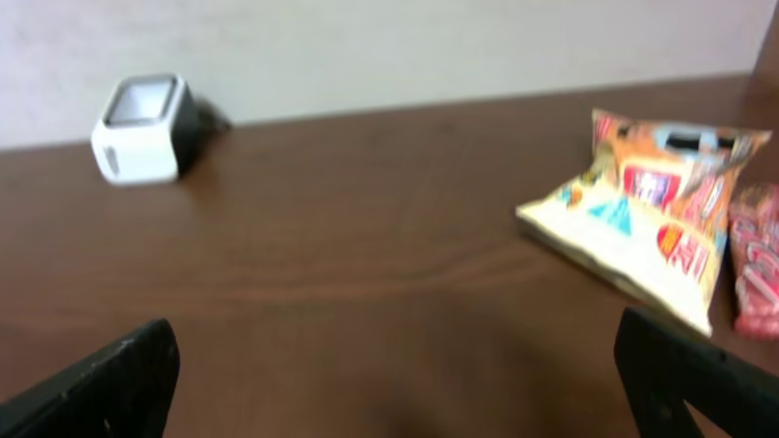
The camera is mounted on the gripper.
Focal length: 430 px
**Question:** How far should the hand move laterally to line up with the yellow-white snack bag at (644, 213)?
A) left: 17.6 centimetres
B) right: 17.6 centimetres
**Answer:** B

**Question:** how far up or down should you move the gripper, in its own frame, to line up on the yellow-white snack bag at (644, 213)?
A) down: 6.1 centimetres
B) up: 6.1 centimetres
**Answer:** A

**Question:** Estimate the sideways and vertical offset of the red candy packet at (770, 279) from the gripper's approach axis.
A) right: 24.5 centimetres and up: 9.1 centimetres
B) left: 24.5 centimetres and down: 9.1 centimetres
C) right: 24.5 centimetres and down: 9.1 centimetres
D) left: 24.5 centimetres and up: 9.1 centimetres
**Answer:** C

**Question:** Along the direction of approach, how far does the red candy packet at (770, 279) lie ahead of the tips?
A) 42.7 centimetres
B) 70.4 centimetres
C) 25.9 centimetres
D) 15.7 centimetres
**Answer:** D

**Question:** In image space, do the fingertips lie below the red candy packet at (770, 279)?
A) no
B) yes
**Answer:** B

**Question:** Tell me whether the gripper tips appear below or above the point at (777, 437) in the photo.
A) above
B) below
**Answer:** A

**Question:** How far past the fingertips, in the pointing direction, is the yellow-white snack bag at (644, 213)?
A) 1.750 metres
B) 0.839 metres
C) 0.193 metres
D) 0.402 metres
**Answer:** C

